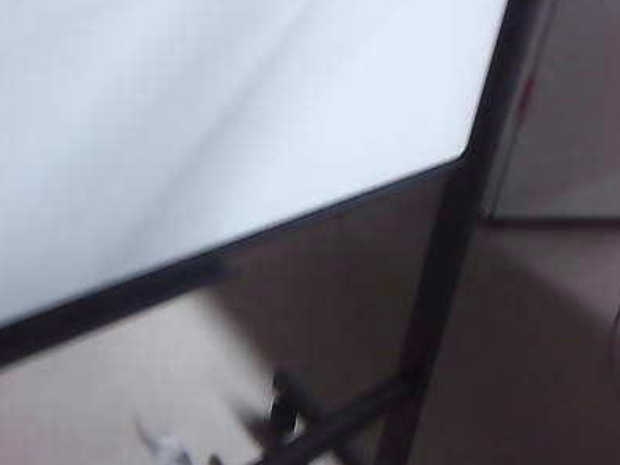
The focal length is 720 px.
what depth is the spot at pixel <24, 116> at 408 millimetres.
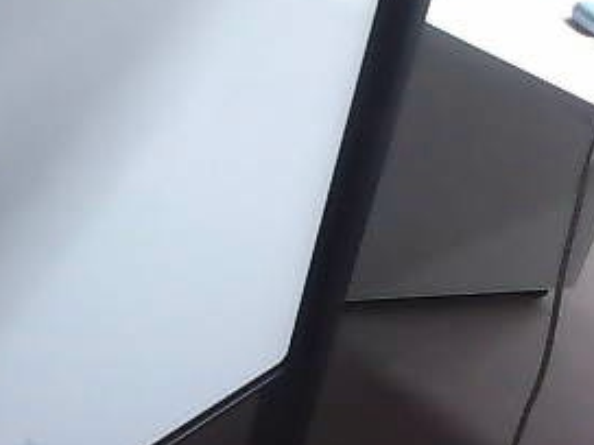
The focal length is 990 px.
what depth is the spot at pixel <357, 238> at 691 millimetres.
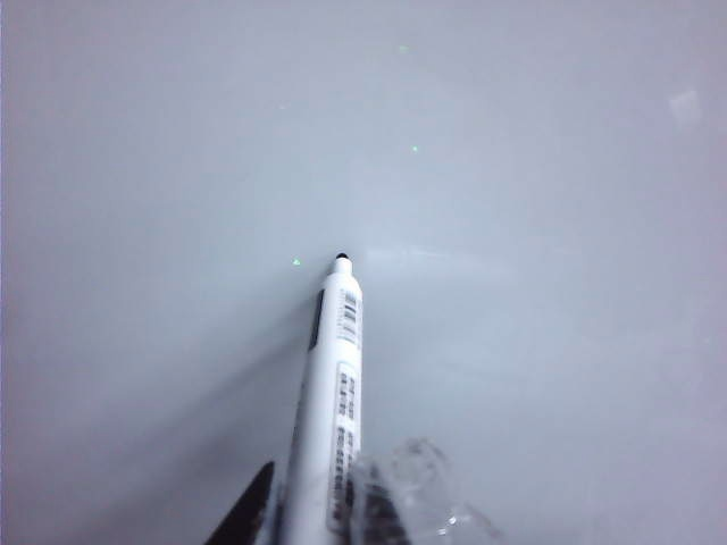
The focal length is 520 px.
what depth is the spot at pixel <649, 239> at 151 millimetres.
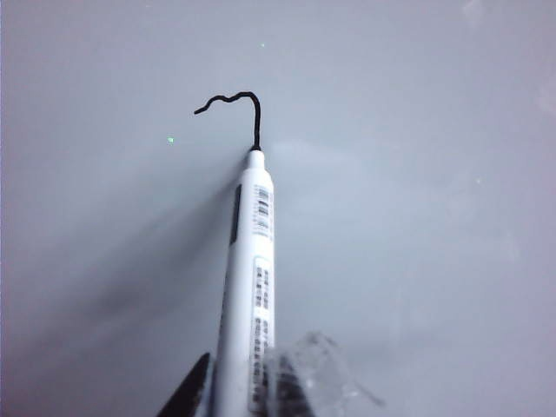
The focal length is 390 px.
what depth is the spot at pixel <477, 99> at 143 millimetres.
